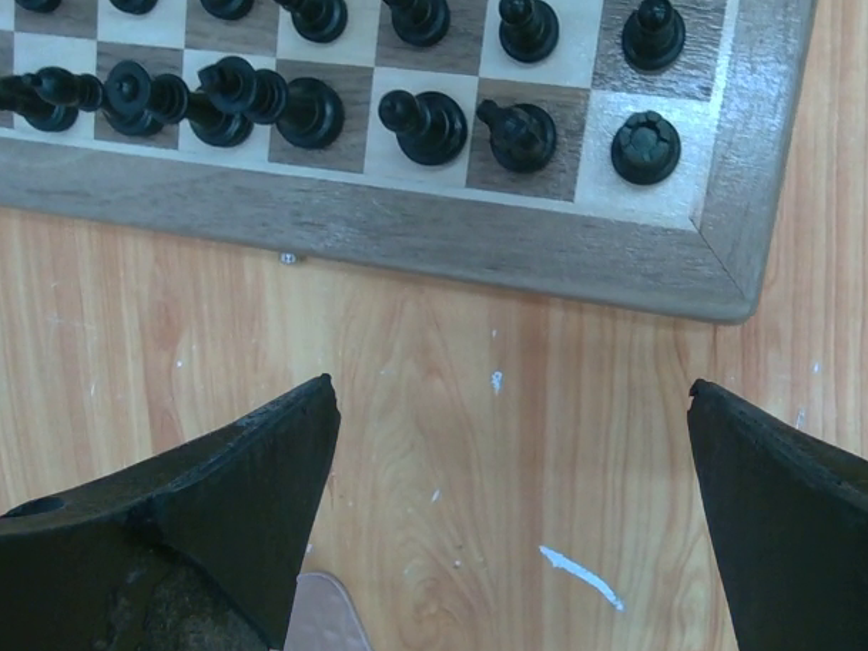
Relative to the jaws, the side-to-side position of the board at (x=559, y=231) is 12 mm right.
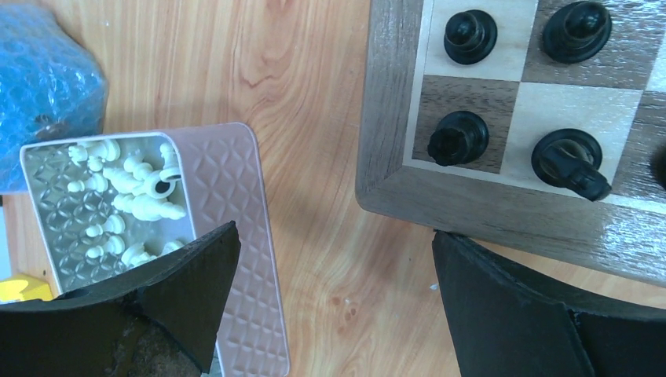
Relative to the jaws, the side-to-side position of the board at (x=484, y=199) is 53 mm right.
